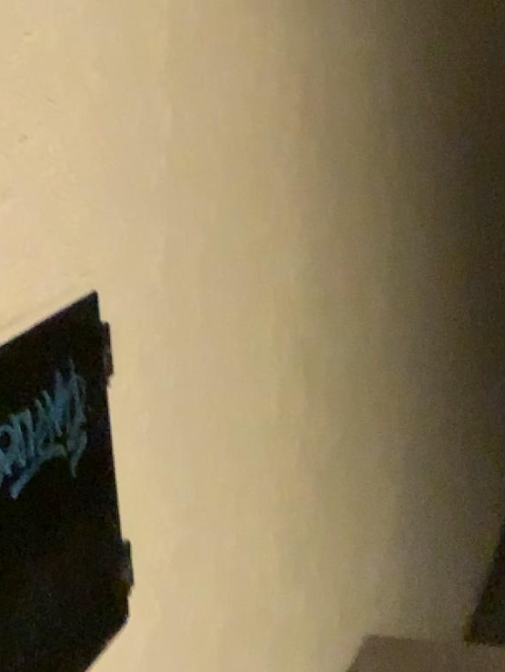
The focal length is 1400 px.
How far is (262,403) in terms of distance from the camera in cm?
282

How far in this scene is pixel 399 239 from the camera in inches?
170

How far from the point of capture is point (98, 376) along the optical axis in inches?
78.8

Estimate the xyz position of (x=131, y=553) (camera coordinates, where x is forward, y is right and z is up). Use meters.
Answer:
(2.13, -0.18, -0.33)

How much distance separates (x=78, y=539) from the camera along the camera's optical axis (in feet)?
6.41

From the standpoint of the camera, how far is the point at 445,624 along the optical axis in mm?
4747

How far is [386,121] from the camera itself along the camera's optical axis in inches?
162

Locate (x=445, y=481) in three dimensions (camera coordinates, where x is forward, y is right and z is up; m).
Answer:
(4.83, 0.67, -0.51)

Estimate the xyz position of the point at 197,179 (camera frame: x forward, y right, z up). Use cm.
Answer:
(240, -9, 26)

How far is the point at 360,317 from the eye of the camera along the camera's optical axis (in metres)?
3.81

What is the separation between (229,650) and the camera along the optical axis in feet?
8.54

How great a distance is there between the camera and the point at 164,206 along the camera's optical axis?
224 centimetres
